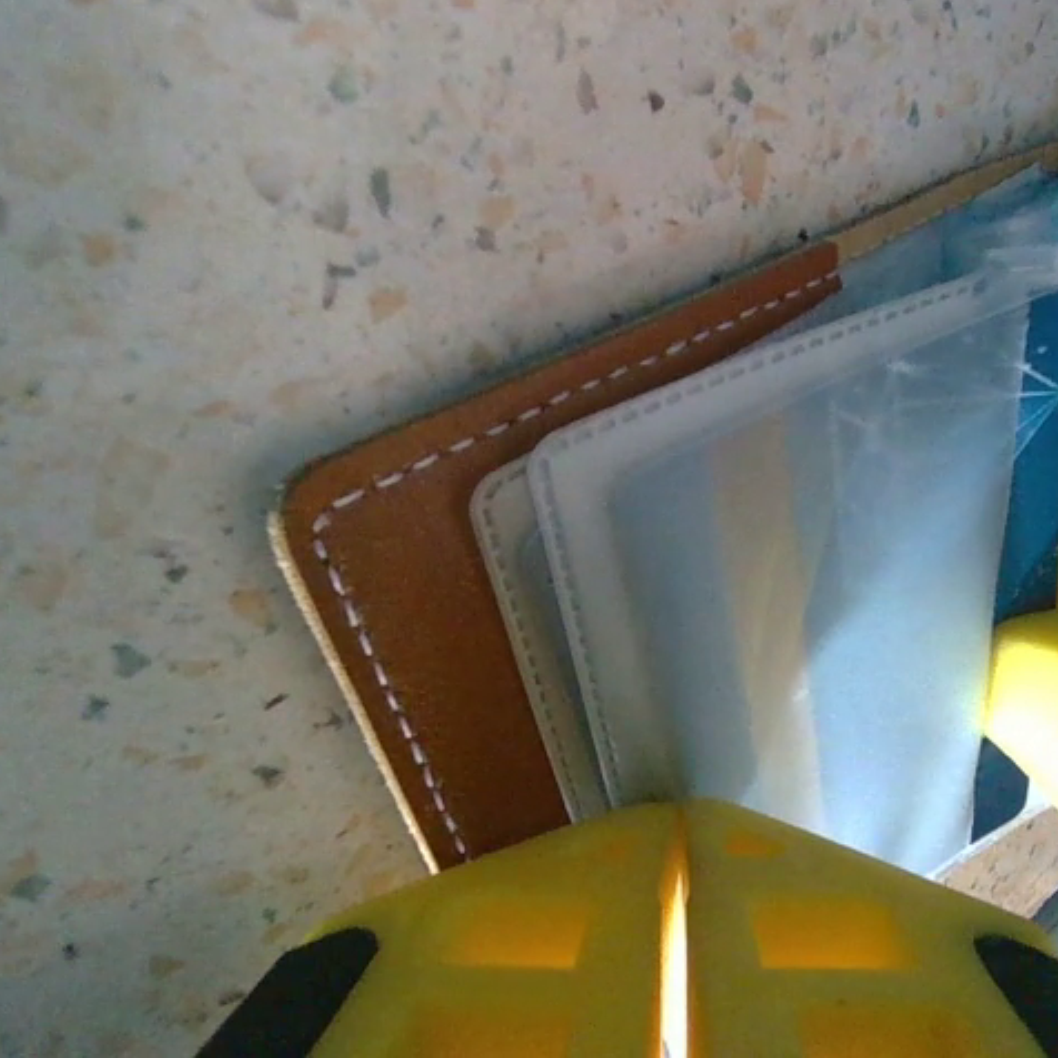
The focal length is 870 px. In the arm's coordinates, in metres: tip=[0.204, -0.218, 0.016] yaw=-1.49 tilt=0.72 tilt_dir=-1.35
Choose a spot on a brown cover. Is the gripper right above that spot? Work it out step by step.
Brown cover: at (372, 530)
Going straight down, the gripper lands at: (627, 803)
Error right in the image ≈ -0.026 m
Error up in the image ≈ 0.042 m
Image right, in the arm's axes = (cos(yaw), sin(yaw)) = (cos(-1.49), sin(-1.49)) = (0.081, -0.997)
Image up, in the arm's axes = (-sin(yaw), cos(yaw)) = (0.997, 0.081)
Move = error right × image right + error up × image up = -0.026 × (0.081, -0.997) + 0.042 × (0.997, 0.081) = (0.040, 0.029) m
Target = tip + move = (0.204, -0.218) + (0.040, 0.029) = (0.244, -0.189) m
Distance to move = √(0.040² + 0.029²) = 0.049 m
Lined up (within 0.02 m)? 0.049 ≥ 0.02, so no
